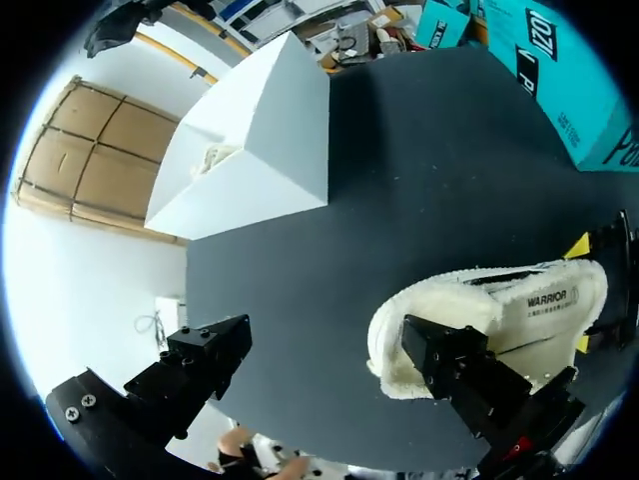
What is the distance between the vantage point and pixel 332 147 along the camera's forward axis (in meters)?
0.281

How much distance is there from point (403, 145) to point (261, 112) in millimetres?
171

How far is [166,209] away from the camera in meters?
0.246

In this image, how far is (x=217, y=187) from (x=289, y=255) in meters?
0.131

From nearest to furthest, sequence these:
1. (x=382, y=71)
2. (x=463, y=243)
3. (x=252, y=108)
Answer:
(x=463, y=243), (x=382, y=71), (x=252, y=108)

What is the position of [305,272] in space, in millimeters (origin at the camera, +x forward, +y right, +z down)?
(267, -31, 31)

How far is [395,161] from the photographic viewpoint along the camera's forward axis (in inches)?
9.12

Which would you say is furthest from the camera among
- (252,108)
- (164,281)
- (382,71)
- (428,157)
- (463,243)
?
(164,281)

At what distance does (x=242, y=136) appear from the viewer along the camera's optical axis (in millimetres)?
423

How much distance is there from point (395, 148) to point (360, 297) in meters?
0.185

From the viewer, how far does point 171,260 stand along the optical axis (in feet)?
3.354

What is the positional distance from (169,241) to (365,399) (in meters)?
1.285

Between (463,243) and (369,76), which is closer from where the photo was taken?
(463,243)

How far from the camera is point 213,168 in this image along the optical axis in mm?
168

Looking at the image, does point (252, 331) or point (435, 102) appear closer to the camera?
point (435, 102)

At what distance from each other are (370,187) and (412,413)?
10.72 inches

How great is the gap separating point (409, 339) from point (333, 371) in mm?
166

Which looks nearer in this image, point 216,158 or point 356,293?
point 356,293

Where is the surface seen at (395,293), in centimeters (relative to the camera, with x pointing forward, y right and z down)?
(20.8, 6.9, 4.7)

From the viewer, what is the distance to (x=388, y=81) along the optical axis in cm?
25.6

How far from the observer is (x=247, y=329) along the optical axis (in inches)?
4.05

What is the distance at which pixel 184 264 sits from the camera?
109.6 cm

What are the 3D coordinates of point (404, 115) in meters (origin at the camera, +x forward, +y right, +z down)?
(0.234, 0.104, -0.181)
